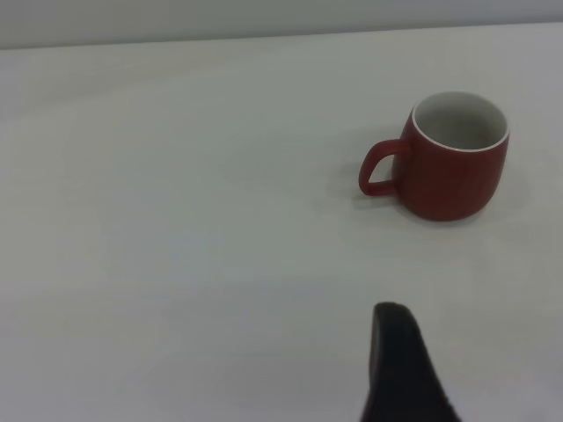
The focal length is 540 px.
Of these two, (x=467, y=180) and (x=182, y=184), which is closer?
(x=467, y=180)

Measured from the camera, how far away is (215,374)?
0.40 meters

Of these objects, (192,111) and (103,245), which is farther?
(192,111)

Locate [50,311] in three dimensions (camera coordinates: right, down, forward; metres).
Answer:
(-0.189, 0.076, 0.435)

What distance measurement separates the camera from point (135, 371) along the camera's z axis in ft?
1.32

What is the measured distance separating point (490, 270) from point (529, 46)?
0.36 meters

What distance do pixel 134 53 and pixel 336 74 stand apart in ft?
0.83

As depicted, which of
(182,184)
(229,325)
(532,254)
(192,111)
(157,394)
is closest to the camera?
(157,394)

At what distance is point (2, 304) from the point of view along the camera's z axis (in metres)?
0.44

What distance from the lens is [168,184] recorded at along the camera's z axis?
52.6 centimetres

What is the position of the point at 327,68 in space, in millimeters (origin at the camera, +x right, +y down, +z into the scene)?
(48, -179, 648)

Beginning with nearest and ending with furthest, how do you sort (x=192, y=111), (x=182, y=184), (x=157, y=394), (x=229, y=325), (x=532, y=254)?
(x=157, y=394), (x=229, y=325), (x=532, y=254), (x=182, y=184), (x=192, y=111)

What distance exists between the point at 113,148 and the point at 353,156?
24.8cm

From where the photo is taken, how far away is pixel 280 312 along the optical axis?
17.04 inches

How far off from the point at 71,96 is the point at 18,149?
0.10 meters

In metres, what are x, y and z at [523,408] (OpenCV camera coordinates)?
(0.166, 0.135, 0.383)

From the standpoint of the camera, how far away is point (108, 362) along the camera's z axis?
0.41 meters

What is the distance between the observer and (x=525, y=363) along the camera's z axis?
0.40m

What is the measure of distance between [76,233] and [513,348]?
14.88 inches

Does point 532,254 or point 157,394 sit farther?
point 532,254

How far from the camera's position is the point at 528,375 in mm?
398

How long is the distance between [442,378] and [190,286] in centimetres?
21.1

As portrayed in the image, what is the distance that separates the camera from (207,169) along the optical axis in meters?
0.54
